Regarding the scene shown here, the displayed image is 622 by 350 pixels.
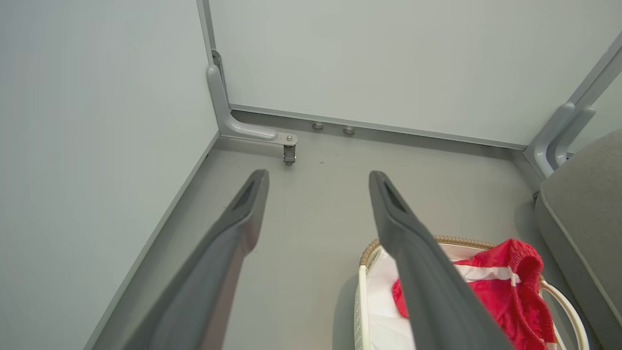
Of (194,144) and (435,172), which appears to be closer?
(194,144)

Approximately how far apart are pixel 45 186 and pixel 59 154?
0.04 m

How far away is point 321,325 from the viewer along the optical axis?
1.520 ft

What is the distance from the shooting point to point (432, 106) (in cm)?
74.1

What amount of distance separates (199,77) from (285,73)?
0.820 feet

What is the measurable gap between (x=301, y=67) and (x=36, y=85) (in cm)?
57.3

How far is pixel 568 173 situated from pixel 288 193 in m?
0.65

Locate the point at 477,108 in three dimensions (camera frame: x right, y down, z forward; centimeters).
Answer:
(48.7, -19.5, 72.6)

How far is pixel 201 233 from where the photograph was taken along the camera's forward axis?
579 mm

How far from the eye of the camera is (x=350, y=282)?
1.738 feet

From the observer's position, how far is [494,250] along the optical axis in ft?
1.35

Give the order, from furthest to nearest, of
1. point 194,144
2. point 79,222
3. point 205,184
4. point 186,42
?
point 205,184
point 194,144
point 186,42
point 79,222

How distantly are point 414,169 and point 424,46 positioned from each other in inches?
13.79

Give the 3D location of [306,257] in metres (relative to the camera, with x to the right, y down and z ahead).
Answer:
(-0.009, 0.187, 0.559)

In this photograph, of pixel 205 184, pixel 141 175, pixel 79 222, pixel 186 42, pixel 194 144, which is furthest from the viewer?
pixel 205 184

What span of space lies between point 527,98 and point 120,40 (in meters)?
0.94

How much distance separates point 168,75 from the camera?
17.89 inches

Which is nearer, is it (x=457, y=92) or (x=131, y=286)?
(x=131, y=286)

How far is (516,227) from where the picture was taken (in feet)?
2.15

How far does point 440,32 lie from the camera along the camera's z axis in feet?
1.98

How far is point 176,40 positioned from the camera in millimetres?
464

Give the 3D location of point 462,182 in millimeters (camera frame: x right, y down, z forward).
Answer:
(468, 23, 765)

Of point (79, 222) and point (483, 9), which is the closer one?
point (79, 222)
